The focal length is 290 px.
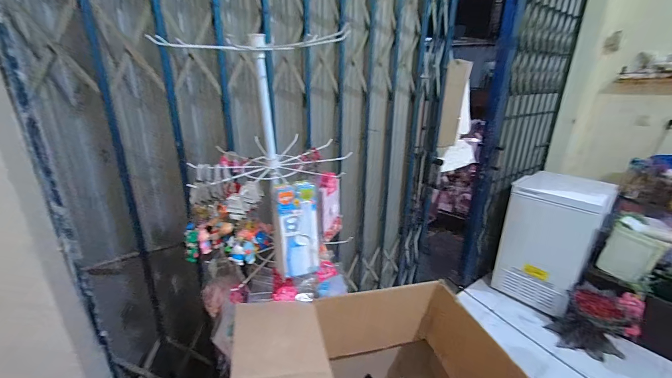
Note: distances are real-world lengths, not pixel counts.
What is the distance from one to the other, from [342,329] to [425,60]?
3.765ft

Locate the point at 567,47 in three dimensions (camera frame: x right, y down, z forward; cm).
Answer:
(162.3, -99.4, 205.1)

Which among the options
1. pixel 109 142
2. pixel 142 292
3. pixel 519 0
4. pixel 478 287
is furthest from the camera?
pixel 478 287

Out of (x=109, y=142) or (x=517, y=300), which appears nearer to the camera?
(x=109, y=142)

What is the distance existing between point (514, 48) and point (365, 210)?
1.33m

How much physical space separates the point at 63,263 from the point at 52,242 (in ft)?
0.22

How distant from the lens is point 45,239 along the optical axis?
2.157ft

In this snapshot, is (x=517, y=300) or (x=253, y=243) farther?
(x=517, y=300)

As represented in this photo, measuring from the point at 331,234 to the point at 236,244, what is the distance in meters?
0.21

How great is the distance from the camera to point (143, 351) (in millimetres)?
933

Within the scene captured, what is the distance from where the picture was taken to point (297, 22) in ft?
3.10

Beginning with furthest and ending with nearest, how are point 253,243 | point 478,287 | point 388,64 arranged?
point 478,287, point 388,64, point 253,243

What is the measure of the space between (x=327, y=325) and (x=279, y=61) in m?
0.80

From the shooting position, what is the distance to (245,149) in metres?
1.03

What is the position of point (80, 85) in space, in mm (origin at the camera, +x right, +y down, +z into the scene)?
(-638, -258, 731)

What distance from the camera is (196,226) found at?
63.5 cm

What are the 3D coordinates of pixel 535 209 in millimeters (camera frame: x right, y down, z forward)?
(1263, 133, 1856)

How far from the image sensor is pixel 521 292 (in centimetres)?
195.7

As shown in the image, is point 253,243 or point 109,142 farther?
point 109,142

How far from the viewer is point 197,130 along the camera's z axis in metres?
0.93

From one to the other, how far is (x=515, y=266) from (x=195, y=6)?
7.378 ft

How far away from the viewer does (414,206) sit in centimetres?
155.5

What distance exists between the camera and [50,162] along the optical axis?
0.70m
